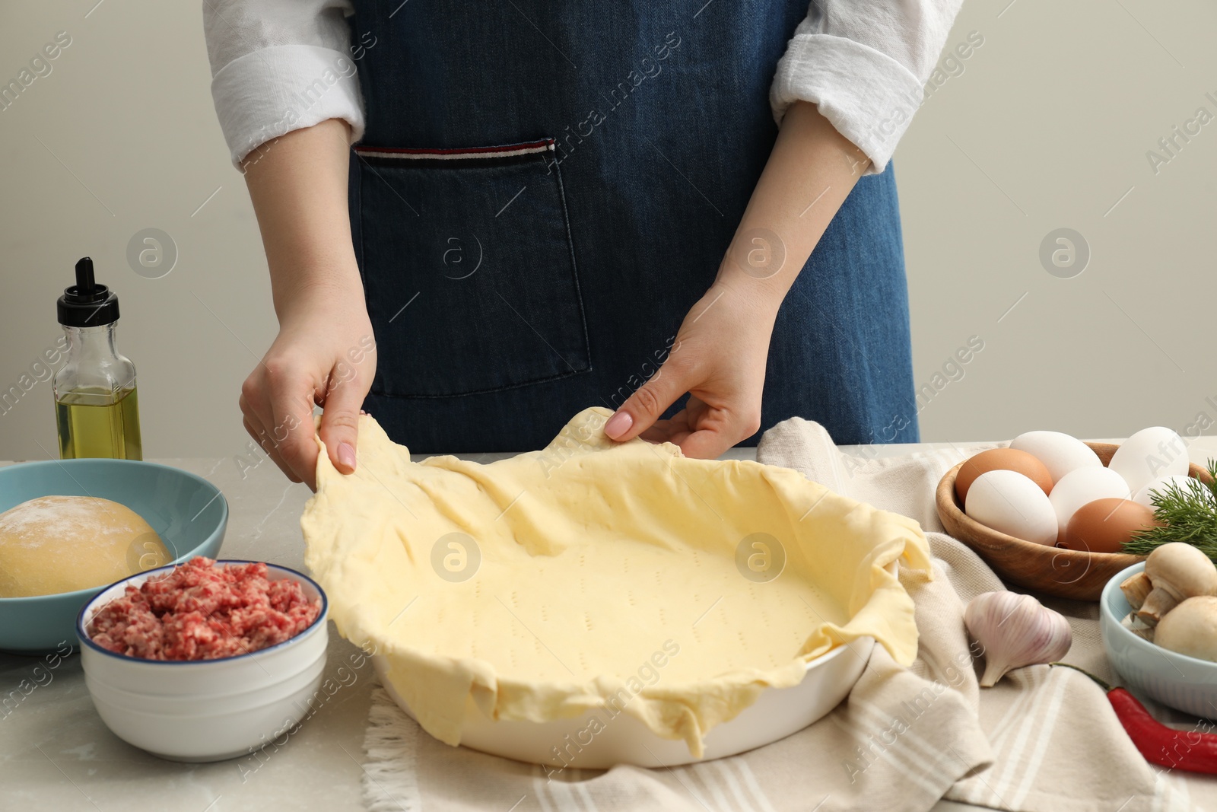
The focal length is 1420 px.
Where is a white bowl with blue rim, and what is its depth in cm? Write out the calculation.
Position in the image: (206, 686)
Opposite edges: (89, 693), (320, 678)
Size in the image = √((320 - 89)² + (693 - 678)²) = 231 px
Physical size ≈ 11.7 cm
Depth = focal length · physical size / size in the image = 1420 · 11.7 / 231 = 71.9 cm
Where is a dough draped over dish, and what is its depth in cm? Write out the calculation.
Position in the image: (598, 577)
Opposite edges: (310, 568), (929, 568)
Size in the image = 929 - 310 = 619 px
Physical size ≈ 37.8 cm
Depth = focal length · physical size / size in the image = 1420 · 37.8 / 619 = 86.7 cm
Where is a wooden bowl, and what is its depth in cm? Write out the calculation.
Position in the image: (1034, 555)
Opposite edges: (943, 526), (1143, 560)
Size in the image = √((1143 - 943)² + (560 - 526)²) = 203 px
Physical size ≈ 12.5 cm
Depth = focal length · physical size / size in the image = 1420 · 12.5 / 203 = 87.4 cm
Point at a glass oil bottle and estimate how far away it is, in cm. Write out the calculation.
Position in the image: (94, 377)
Opposite edges: (82, 259), (101, 454)
Size in the image = √((101 - 82)² + (454 - 259)²) = 196 px
Physical size ≈ 13.3 cm
Depth = focal length · physical size / size in the image = 1420 · 13.3 / 196 = 96.4 cm
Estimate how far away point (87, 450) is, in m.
0.985
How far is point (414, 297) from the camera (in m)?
1.152
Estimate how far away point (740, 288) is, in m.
0.996
